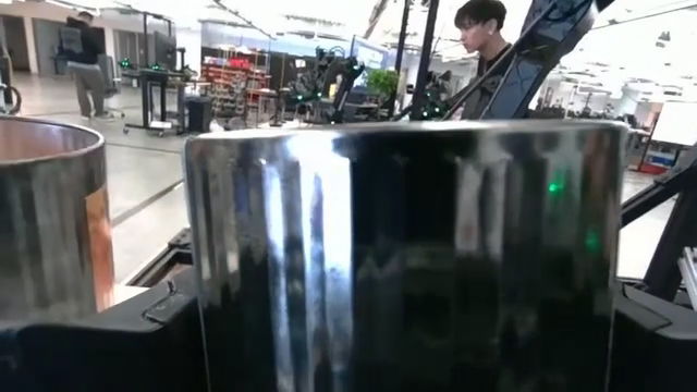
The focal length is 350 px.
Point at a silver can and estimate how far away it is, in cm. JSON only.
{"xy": [405, 243], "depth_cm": 5.1}
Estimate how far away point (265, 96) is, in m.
4.66
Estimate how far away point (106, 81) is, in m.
4.45
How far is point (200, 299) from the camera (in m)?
0.07
